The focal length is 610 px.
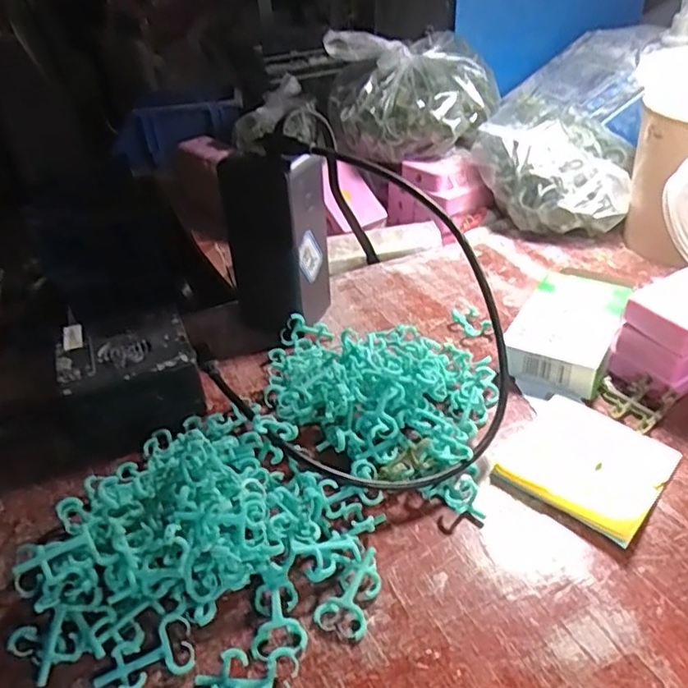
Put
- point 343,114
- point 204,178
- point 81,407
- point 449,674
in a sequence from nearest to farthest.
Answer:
1. point 449,674
2. point 81,407
3. point 343,114
4. point 204,178

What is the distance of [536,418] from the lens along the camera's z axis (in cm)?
36.6

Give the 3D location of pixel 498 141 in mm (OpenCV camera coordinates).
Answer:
(133, -174, 522)

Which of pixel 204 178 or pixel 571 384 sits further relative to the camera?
pixel 204 178

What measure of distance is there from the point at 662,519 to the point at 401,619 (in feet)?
0.463

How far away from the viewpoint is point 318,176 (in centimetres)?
38.5

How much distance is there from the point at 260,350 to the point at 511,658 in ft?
0.843

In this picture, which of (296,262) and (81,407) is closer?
(81,407)

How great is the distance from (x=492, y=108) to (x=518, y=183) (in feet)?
0.309

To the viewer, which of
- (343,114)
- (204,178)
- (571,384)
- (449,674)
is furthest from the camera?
(204,178)

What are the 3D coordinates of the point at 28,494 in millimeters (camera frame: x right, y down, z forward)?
(-176, 84, 338)

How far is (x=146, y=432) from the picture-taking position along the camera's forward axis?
36.2 cm

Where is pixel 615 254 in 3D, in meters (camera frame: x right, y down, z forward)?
(0.230, -0.075, 0.514)

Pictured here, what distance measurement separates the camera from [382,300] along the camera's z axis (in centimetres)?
47.6

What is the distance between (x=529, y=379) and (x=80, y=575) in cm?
27.4

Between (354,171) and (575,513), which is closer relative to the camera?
(575,513)

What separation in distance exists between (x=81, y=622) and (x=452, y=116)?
1.570 ft

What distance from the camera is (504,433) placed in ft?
1.172

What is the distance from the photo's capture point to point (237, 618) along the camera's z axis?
27.4 centimetres

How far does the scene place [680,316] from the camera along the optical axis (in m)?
0.346

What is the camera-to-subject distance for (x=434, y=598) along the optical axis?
0.276m

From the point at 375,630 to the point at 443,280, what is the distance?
29.7 cm

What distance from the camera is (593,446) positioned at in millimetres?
341
